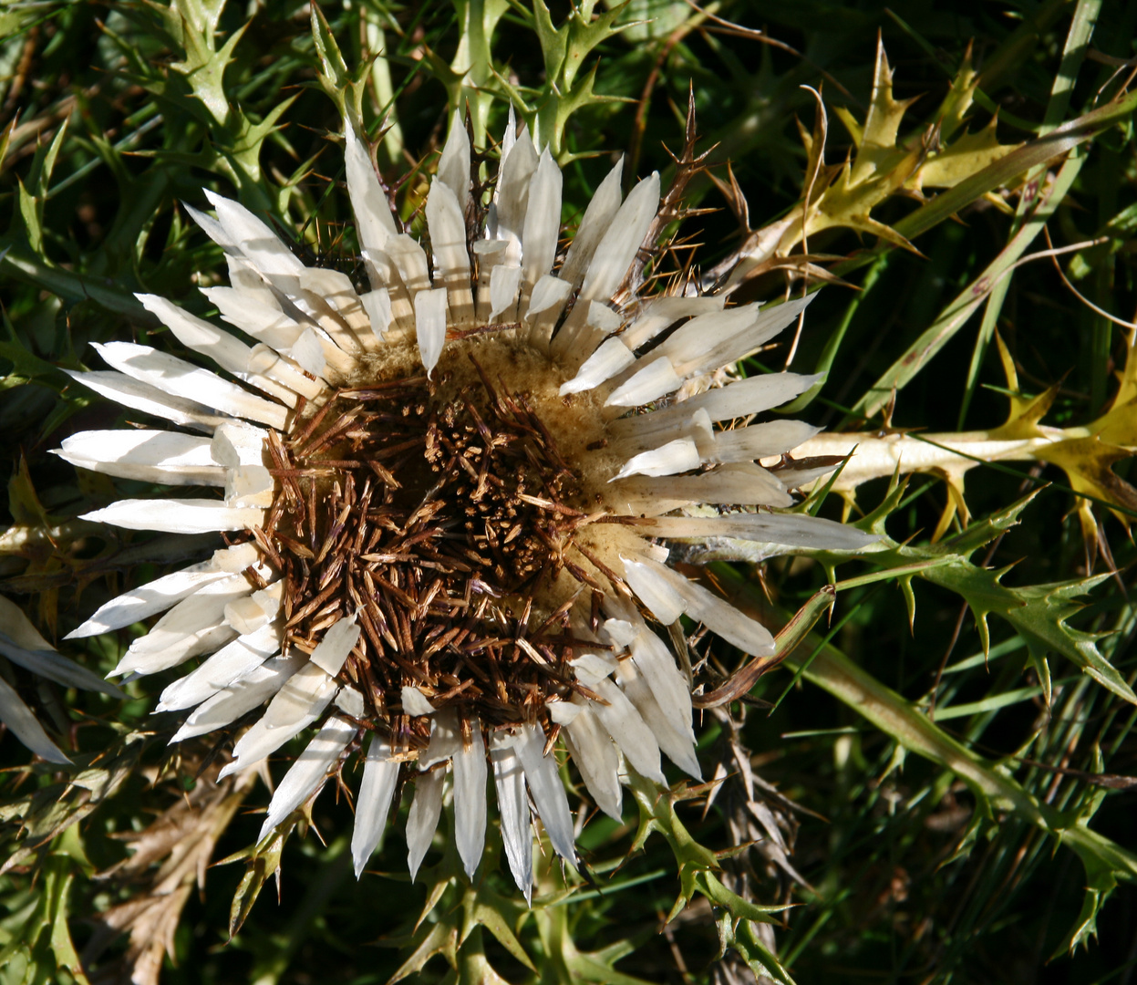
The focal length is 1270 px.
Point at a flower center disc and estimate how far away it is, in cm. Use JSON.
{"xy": [436, 539], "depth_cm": 13.1}
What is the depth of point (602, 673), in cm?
11.8
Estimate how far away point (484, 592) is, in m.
0.129
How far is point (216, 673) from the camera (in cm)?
12.0
